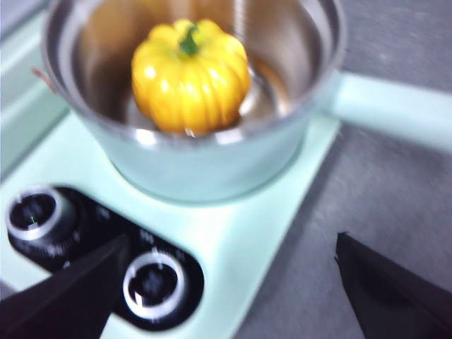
the steamer lateral side vs the fingertips = Left
alignment offset from the gripper's centerline to the yellow pumpkin = Left: 2.6cm and up: 5.5cm
fingertips to the yellow pumpkin along approach axis = 10.3cm
depth at the steamer = 15.9cm
